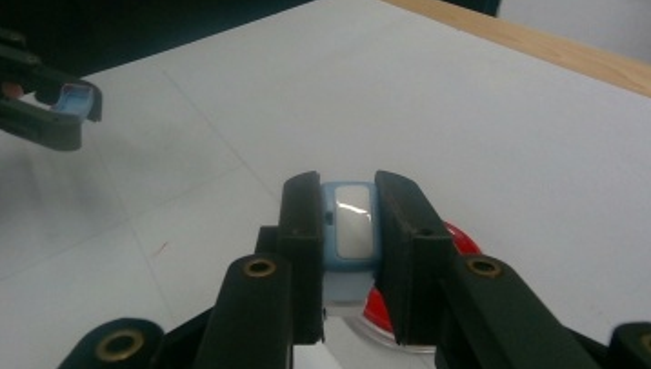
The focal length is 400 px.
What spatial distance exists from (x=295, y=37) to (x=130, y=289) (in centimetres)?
33.7

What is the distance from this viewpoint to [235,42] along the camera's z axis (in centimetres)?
45.6

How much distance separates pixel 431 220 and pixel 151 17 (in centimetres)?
103.1

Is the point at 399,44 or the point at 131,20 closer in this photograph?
the point at 399,44

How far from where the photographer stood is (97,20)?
0.886 metres

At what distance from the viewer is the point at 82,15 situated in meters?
0.868

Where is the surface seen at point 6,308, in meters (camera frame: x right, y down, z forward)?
(-0.187, 0.072, 0.222)

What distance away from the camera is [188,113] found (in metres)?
0.359

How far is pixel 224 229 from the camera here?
25.8cm

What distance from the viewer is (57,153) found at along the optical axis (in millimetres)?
326

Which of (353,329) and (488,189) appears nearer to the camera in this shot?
(353,329)

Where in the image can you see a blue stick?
[350,220]

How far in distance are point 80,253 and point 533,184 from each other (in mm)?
302

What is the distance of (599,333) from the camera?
0.638 ft

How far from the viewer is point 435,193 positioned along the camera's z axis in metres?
0.269

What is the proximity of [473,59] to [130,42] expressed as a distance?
2.798 ft

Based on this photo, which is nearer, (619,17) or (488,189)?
(488,189)

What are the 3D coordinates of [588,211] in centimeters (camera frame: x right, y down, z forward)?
(16.3, 1.7, 25.0)
